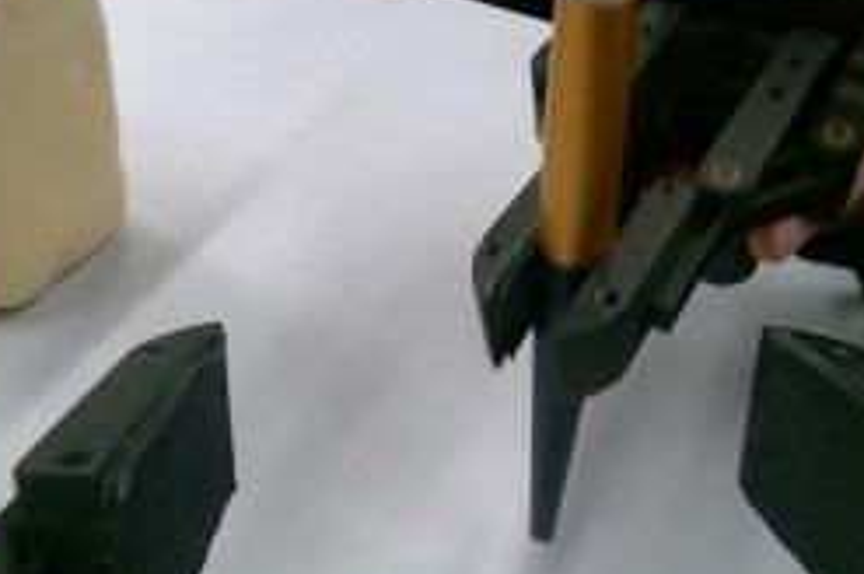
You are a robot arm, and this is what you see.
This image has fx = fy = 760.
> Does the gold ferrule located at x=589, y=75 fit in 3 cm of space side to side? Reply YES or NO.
YES
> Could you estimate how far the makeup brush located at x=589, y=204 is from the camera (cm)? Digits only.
12.8
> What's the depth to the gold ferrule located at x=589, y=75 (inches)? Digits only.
4.4
